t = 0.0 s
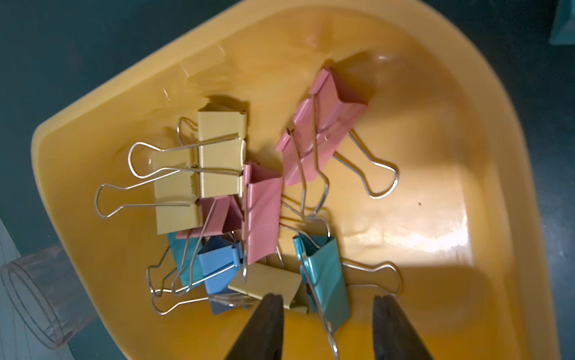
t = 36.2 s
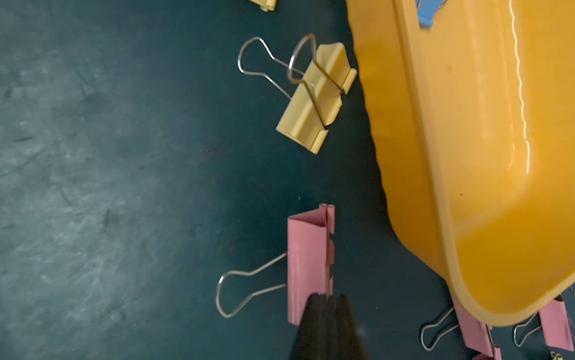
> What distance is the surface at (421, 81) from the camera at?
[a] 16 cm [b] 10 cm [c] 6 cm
[b]
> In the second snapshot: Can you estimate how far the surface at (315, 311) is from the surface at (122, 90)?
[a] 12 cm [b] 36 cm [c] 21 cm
[a]
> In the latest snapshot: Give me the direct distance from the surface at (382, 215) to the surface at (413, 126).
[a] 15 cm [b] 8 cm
[b]
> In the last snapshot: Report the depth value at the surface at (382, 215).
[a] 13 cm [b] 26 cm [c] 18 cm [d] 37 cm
[c]
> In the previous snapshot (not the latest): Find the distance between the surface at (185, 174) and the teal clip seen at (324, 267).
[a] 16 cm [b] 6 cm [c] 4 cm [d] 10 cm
[d]
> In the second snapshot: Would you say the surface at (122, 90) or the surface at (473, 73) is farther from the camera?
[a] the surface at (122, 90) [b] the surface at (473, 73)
[b]
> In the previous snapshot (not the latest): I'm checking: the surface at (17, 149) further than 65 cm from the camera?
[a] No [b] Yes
[a]
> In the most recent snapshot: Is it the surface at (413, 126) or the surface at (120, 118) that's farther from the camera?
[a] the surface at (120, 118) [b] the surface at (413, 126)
[a]
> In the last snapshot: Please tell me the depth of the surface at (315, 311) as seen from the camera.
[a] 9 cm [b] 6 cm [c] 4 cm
[a]
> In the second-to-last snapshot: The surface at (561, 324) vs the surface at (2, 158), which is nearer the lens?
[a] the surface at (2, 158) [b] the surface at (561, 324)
[b]
